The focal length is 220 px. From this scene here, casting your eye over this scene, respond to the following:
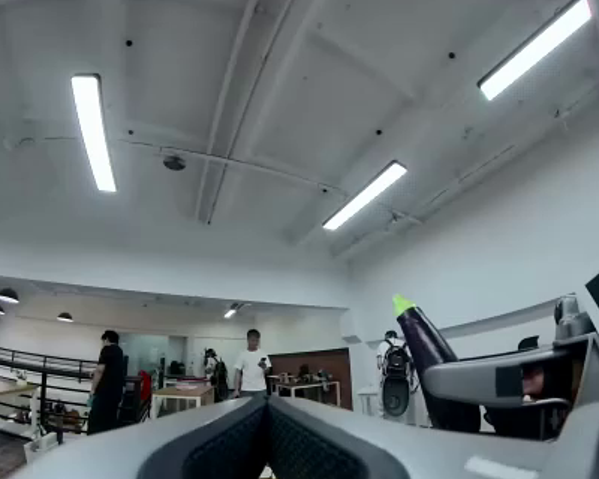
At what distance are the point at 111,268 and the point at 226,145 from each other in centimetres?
235.8

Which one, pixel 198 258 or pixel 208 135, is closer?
pixel 208 135

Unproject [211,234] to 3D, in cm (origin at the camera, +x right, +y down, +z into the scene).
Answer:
(-147.3, -12.4, 368.6)

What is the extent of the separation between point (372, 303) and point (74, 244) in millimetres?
5140

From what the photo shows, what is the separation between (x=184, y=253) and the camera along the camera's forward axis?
328.3 cm

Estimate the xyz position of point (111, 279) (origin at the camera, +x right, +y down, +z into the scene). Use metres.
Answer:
(-2.639, 0.450, 2.523)

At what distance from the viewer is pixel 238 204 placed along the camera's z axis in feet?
11.785

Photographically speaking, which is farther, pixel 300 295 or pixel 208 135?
pixel 300 295

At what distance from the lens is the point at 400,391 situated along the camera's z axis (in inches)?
92.24

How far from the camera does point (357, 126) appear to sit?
2624mm

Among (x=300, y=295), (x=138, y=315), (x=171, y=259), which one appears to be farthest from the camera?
(x=138, y=315)

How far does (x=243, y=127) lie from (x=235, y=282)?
88.24 inches

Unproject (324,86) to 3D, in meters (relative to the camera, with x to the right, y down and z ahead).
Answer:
(0.280, -1.582, 2.214)

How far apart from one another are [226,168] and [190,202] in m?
1.106

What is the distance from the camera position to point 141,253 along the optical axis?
9.621ft

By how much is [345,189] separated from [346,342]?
118.72 inches

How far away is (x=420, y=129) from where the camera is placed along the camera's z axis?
8.501 feet

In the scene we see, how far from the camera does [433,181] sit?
3242mm

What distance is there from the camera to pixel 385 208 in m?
3.358

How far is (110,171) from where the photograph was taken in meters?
1.735

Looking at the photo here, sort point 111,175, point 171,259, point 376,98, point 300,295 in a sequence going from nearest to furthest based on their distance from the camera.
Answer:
point 111,175 < point 376,98 < point 171,259 < point 300,295

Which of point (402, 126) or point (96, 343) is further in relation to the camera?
point (96, 343)

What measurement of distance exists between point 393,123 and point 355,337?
359.8 cm
